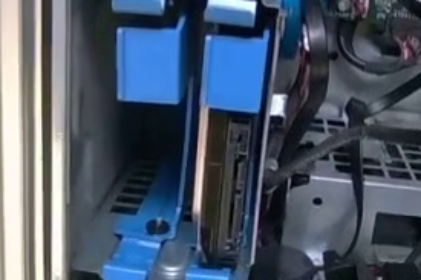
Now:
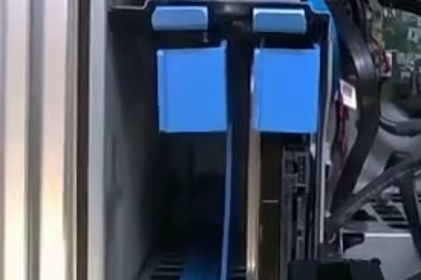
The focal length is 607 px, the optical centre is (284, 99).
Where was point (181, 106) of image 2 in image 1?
[137, 79]
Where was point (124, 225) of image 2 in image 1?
[93, 157]
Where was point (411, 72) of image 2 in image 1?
[386, 14]
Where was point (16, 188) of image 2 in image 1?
[10, 82]
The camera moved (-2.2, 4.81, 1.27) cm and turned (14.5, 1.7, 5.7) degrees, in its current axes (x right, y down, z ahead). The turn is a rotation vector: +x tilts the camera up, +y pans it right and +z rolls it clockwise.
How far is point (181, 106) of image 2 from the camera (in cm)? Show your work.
Match in image 1: (137, 79)
Lens distortion: small
Corrected for the turn = (137, 79) rotated by (-14.5, -1.7, -5.7) degrees = (120, 251)
Shift in y = 251 - 106 = 145 px
Pixels from centre = 251 - 99 = 152 px
Depth = (focal length * move down - pixels from centre * move ahead) / shift = (607 * 4.81 - 152 * 1.27) / 145 = (2919.67 - 193.04) / 145 = 2726.63 / 145 = 18.8 cm
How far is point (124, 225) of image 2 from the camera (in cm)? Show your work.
Match in image 1: (93, 157)
Lens distortion: small
Corrected for the turn = (93, 157) rotated by (-14.5, -1.7, -5.7) degrees = (75, 342)
Shift in y = 342 - 225 = 117 px
Pixels from centre = 342 - 99 = 243 px
Depth = (focal length * move down - pixels from centre * move ahead) / shift = (607 * 4.81 - 243 * 1.27) / 117 = (2919.67 - 308.61) / 117 = 2611.06 / 117 = 22.3 cm
